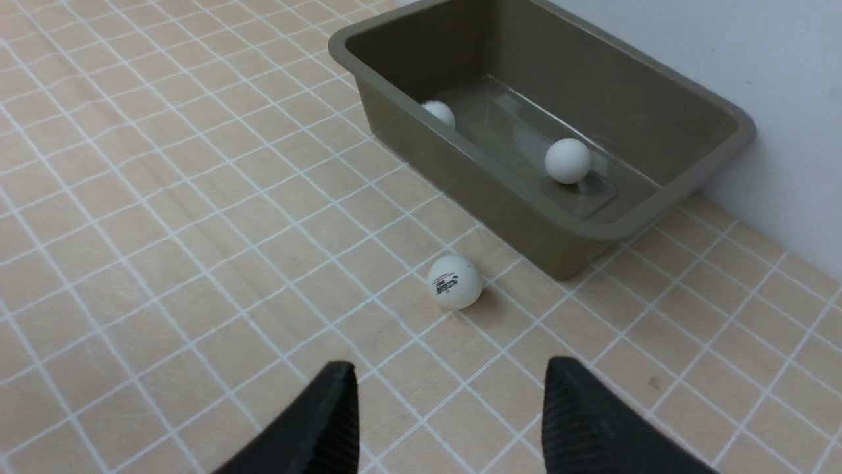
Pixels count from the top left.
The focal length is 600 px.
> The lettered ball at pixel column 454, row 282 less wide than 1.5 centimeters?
no
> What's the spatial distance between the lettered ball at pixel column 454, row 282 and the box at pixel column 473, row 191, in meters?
0.090 meters
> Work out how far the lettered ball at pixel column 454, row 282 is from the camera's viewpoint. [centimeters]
42.1 centimeters
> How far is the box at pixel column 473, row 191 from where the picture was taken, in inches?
18.7 inches
